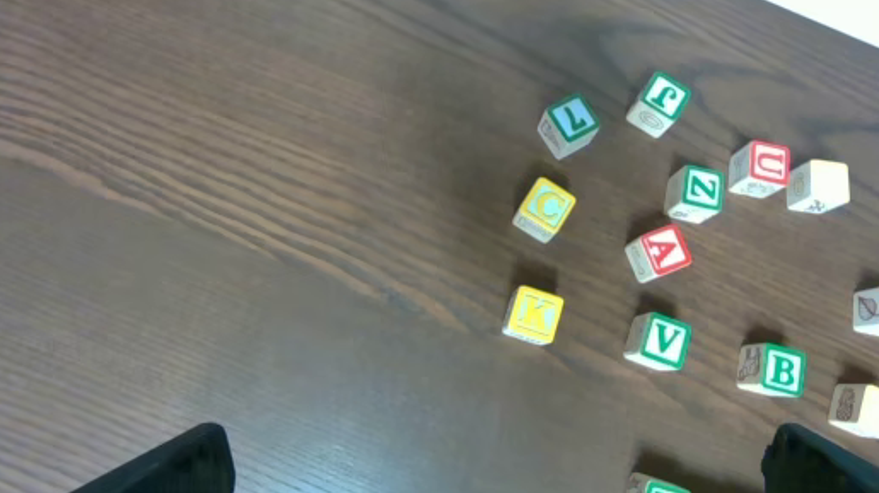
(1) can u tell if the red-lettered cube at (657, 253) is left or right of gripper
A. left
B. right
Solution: B
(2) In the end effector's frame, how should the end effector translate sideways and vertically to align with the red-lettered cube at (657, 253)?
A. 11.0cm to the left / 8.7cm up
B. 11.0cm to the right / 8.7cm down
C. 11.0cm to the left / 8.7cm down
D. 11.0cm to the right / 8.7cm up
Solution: B
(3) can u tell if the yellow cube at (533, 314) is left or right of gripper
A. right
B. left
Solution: A
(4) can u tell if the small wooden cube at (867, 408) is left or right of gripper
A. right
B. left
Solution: A
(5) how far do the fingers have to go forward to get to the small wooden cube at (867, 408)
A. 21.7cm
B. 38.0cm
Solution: A
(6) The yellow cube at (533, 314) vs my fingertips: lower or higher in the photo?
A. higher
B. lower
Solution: A
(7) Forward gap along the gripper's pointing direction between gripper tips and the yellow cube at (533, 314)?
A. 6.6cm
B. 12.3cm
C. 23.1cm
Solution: C
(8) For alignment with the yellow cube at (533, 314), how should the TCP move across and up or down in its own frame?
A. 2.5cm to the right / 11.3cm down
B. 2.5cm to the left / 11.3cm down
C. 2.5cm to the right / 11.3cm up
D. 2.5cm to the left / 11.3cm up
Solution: A
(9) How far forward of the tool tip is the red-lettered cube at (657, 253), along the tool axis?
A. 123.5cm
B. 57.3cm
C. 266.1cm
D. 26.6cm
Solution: D
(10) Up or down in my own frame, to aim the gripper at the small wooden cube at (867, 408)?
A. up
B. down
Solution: B
